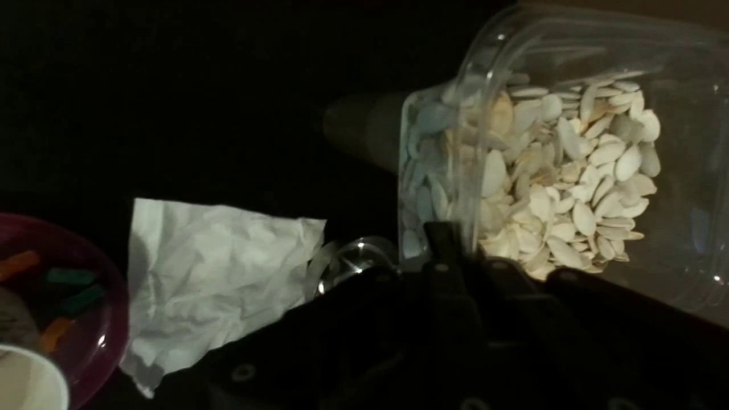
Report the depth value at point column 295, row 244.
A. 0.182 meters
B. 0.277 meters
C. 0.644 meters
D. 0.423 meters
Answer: D. 0.423 meters
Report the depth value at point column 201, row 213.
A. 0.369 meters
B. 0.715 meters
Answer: A. 0.369 meters
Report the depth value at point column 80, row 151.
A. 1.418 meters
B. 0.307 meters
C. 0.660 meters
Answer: B. 0.307 meters
